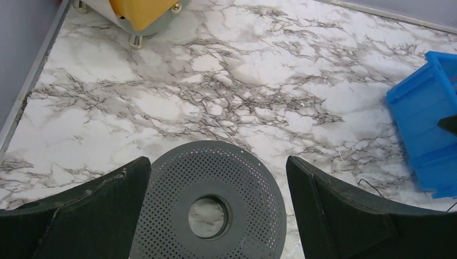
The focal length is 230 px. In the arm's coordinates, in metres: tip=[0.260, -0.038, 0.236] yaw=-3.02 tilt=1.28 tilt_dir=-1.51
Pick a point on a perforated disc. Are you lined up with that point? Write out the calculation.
Perforated disc: at (207, 168)
Where the gripper would land, going straight down: (198, 196)
Error right in the image ≈ 0.009 m
Error up in the image ≈ 0.035 m
Image right, in the arm's axes = (cos(yaw), sin(yaw)) = (cos(-3.02), sin(-3.02)) = (-0.993, -0.121)
Image up, in the arm's axes = (-sin(yaw), cos(yaw)) = (0.121, -0.993)
Move = error right × image right + error up × image up = 0.009 × (-0.993, -0.121) + 0.035 × (0.121, -0.993) = (-0.005, -0.036) m
Goal = tip + move = (0.260, -0.038) + (-0.005, -0.036) = (0.255, -0.074) m
Length of the move = √((-0.005)² + (-0.036)²) = 0.036 m
Lined up (within 0.02 m)? 0.036 ≥ 0.02, so no
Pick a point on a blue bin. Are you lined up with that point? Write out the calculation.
Blue bin: at (421, 99)
Where the gripper would land, going straight down: (198, 196)
Error right in the image ≈ 0.383 m
Error up in the image ≈ 0.170 m
Image right, in the arm's axes = (cos(yaw), sin(yaw)) = (cos(-3.02), sin(-3.02)) = (-0.993, -0.121)
Image up, in the arm's axes = (-sin(yaw), cos(yaw)) = (0.121, -0.993)
Move = error right × image right + error up × image up = 0.383 × (-0.993, -0.121) + 0.170 × (0.121, -0.993) = (-0.360, -0.215) m
Goal = tip + move = (0.260, -0.038) + (-0.360, -0.215) = (-0.100, -0.253) m
Length of the move = √((-0.360)² + (-0.215)²) = 0.419 m
Lined up (within 0.02 m)? 0.419 ≥ 0.02, so no
